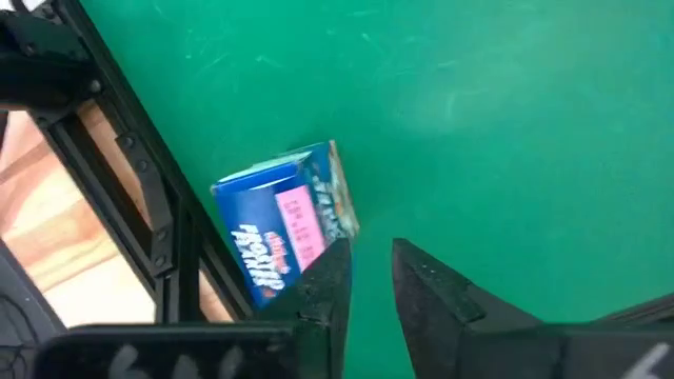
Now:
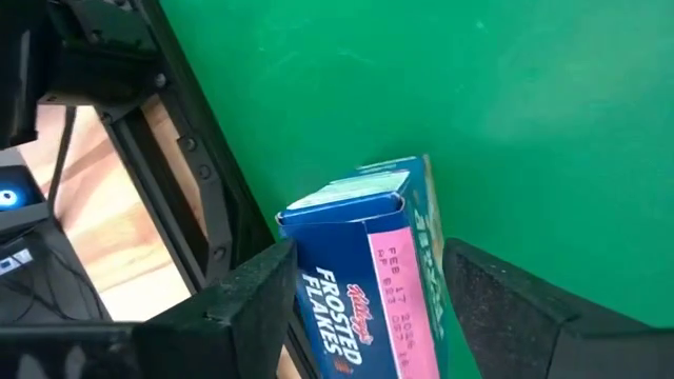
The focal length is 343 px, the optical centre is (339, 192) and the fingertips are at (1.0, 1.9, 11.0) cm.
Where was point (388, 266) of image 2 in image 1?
[293, 214]
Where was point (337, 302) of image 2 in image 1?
[259, 247]
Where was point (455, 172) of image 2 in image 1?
[362, 157]
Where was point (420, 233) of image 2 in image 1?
[320, 193]
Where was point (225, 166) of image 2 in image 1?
[163, 161]
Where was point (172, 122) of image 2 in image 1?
[109, 123]
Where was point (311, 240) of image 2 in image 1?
[235, 204]
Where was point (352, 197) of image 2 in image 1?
[264, 168]
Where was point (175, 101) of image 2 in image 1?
[110, 104]
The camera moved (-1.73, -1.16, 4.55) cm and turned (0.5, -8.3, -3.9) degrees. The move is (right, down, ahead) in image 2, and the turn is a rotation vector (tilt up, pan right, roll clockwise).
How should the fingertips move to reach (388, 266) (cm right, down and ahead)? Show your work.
Match in image 1: (293, 214)
Lens distortion: small
Corrected for the turn = (293, 214) rotated by (-0.5, 8.3, 3.9) degrees = (341, 215)
Shift in y = 215 - 266 = -51 px
Pixels from centre = 215 - 192 = 23 px
Depth = (focal length * move down - pixels from centre * move ahead) / shift = (343 * (-1.16) - 23 * 4.55) / (-51) = (-397.88 - 104.65) / (-51) = -502.53 / (-51) = 9.9 cm
Right of the camera = (x - centre x) * depth / focal length = (388 - 339) * 9.9 / 343 = 1.4 cm
Down from the camera = (y - centre y) * depth / focal length = (266 - 192) * 9.9 / 343 = 2.1 cm
From the fingertips = (right, down, depth) - fingertips = (1.4, 2.1, 9.9) - (1.0, 1.9, 11.0) = (0.4, 0.2, -1.1) cm
Between the fingers? yes
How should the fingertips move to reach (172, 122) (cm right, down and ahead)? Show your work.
Match in image 1: (109, 123)
Lens distortion: small
Corrected for the turn = (109, 123) rotated by (-0.5, 8.3, 3.9) degrees = (180, 119)
Shift in x = 180 - 172 = 8 px, too small to triangulate
Depth by eye: about 22.0 cm
Right of the camera: about -10.9 cm
Down from the camera: about -4.5 cm
From the fingertips = (right, down, depth) - fingertips = (-10.9, -4.5, 22.0) - (1.0, 1.9, 11.0) = (-11.9, -6.4, 11.0) cm
Between the fingers? no
